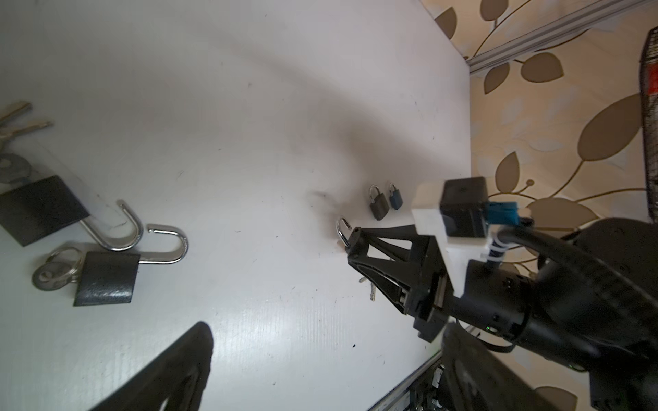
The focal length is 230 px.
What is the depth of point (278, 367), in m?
0.246
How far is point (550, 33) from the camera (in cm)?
59.0
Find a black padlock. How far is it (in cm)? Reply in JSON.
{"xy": [394, 193], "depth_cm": 39.1}
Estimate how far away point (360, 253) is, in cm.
25.7
